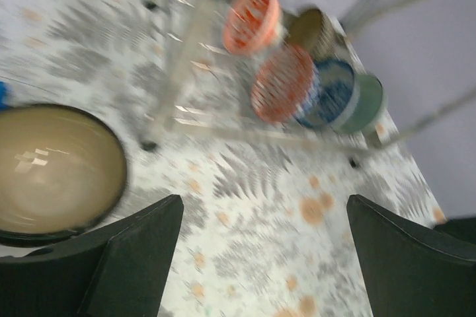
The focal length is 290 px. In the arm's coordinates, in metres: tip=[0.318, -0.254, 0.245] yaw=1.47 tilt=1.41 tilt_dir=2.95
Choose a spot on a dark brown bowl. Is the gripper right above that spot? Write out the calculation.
Dark brown bowl: pixel (57, 158)
Spot straight below the gripper: (167, 264)
Error right in the image: about -0.130 m
Error up in the image: about 0.082 m
Image right, in the arm's axes = (cos(yaw), sin(yaw)) = (cos(1.47), sin(1.47)) = (0.101, 0.995)
Image up, in the arm's axes = (-sin(yaw), cos(yaw)) = (-0.995, 0.101)
Move = error right * image right + error up * image up = -0.130 * (0.101, 0.995) + 0.082 * (-0.995, 0.101) = (-0.095, -0.121) m
New position = tip + move = (0.318, -0.254) + (-0.095, -0.121) = (0.223, -0.375) m
Length of the move = sqrt((-0.095)^2 + (-0.121)^2) = 0.154 m
Lined up (within 0.02 m)? 0.154 >= 0.02, so no
